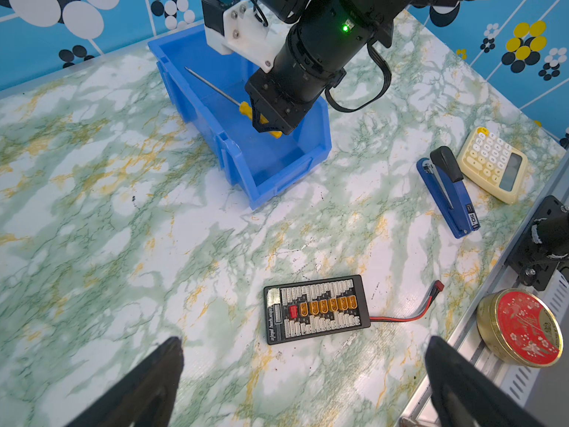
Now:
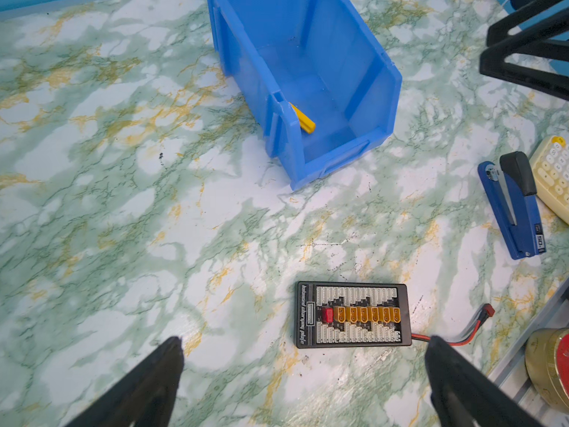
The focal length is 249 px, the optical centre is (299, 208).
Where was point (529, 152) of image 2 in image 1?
[460, 144]
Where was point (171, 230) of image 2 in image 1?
[148, 261]
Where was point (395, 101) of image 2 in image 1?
[327, 122]
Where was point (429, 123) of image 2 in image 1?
[369, 133]
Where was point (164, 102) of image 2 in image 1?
[132, 152]
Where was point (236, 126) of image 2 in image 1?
[198, 162]
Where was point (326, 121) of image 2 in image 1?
[277, 146]
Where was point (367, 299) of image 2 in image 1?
[328, 293]
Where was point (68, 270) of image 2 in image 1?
[58, 310]
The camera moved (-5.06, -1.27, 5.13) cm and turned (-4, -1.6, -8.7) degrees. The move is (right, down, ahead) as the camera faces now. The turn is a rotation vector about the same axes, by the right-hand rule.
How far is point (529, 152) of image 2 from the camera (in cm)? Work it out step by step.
Match in image 1: (460, 144)
Lens distortion: small
Corrected for the turn = (460, 144) rotated by (4, 1.6, 8.7) degrees = (482, 151)
Disparity in x = 482 - 529 = -47 px
Pixels from centre = 482 - 299 = 183 px
Depth = (focal length * move right - pixels from centre * move ahead) / disparity = (249 * (-5.06) - 183 * 5.13) / (-47) = (-1259.94 - 938.79) / (-47) = -2198.73 / (-47) = 46.8 cm
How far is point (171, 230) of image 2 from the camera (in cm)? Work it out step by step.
Match in image 1: (148, 261)
Lens distortion: small
Corrected for the turn = (148, 261) rotated by (4, 1.6, 8.7) degrees = (154, 220)
Disparity in x = 154 - 171 = -17 px
Pixels from centre = 154 - 299 = -145 px
Depth = (focal length * move right - pixels from centre * move ahead) / disparity = (249 * (-5.06) - (-145) * 5.13) / (-17) = (-1259.94 - (-743.85)) / (-17) = -516.09 / (-17) = 30.4 cm
